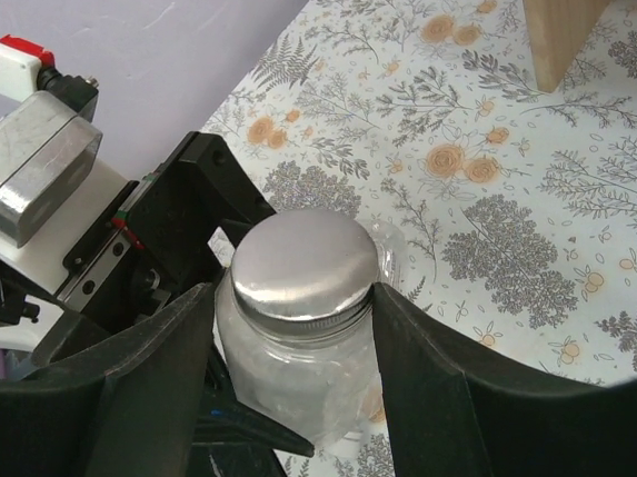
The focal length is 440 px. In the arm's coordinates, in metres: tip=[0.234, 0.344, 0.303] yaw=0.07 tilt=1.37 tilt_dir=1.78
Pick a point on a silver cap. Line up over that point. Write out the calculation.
Silver cap: pixel (304, 267)
Where the gripper would land: (292, 294)
Offset right in the picture: about 0.006 m
Offset up in the picture: about 0.008 m
Picture right, in the arm's axes = (cos(yaw), sin(yaw)) = (cos(0.07), sin(0.07)) = (0.998, 0.070)
Picture up, in the arm's axes = (-sin(yaw), cos(yaw)) = (-0.070, 0.998)
Move = offset right * picture right + offset up * picture up = 0.006 * (0.998, 0.070) + 0.008 * (-0.070, 0.998) = (0.005, 0.008) m
Target = tip + move = (0.234, 0.344) + (0.005, 0.008) = (0.239, 0.352) m
Distance to move = sqrt(0.005^2 + 0.008^2) = 0.009 m
Lined up to begin with (within 0.02 m)? 0.009 < 0.02, so yes
